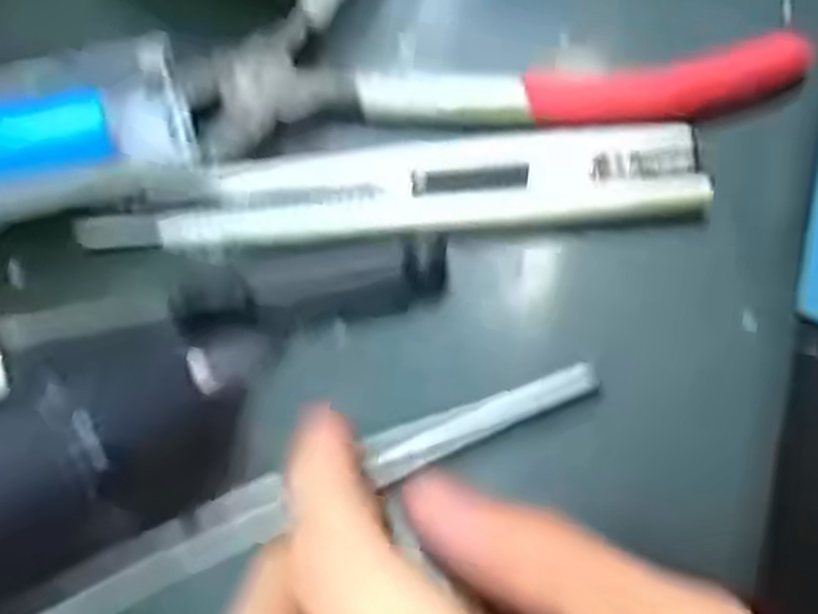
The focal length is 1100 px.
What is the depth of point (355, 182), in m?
0.250
